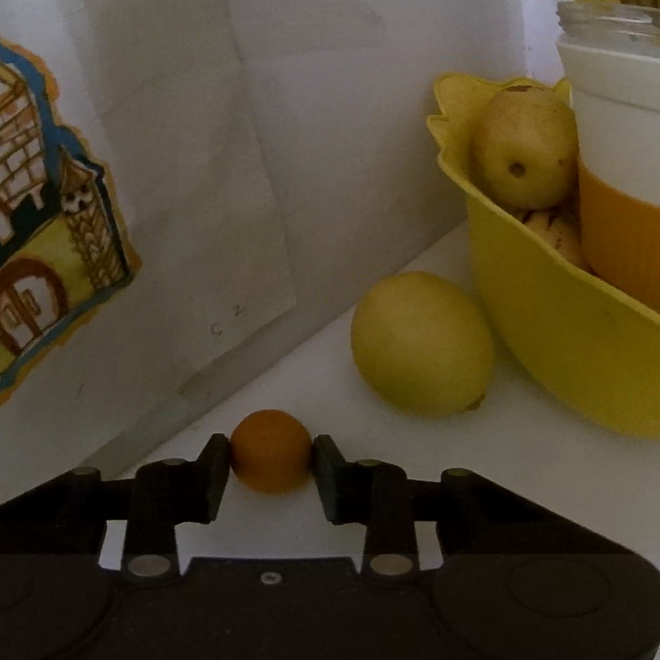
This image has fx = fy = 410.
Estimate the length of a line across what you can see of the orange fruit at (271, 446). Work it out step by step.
True size ≈ 3.1 cm
Endpoints: (271, 409), (271, 494)
Size in pixels = 494 − 409 = 85 px
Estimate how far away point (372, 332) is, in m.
0.16
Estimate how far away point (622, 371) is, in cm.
9.4
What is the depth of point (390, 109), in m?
0.15
